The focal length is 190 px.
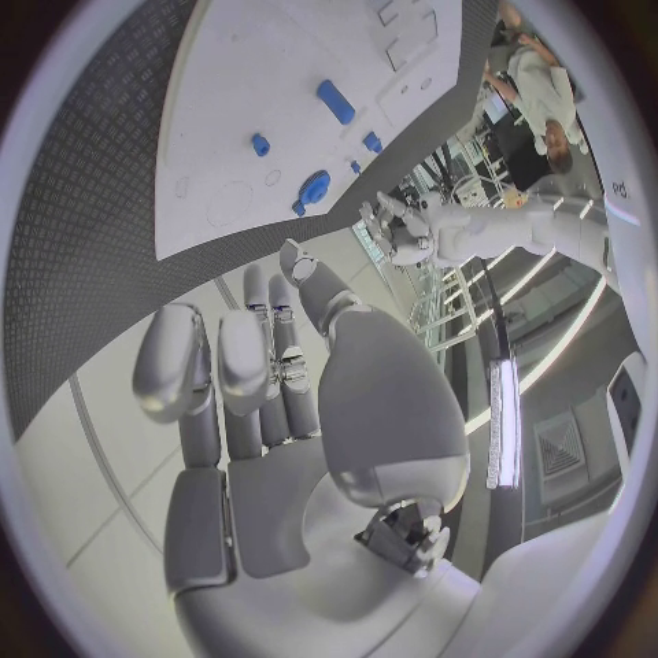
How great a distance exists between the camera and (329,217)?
1.663 feet

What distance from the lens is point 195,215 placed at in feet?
0.544

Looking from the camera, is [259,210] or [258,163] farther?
[259,210]

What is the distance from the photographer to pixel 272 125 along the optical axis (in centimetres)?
13.4

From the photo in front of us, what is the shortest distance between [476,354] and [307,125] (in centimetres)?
281.9

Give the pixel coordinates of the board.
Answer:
(262, 82)

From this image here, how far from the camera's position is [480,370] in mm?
1779

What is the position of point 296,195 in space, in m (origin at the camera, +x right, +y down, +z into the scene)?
(-0.043, -0.184, 0.285)

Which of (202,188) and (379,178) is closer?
(202,188)

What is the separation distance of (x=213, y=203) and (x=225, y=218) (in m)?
0.039

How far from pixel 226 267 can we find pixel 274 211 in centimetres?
13.8

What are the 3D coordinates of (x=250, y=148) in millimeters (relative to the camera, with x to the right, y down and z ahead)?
(-72, -145, 144)

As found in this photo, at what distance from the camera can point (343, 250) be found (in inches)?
48.36

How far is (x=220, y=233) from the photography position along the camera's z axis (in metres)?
0.229

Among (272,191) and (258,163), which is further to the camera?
(272,191)

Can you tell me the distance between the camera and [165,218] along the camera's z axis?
13.4 cm

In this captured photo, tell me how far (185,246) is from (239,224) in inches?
3.36

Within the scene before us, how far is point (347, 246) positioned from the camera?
123.6 centimetres
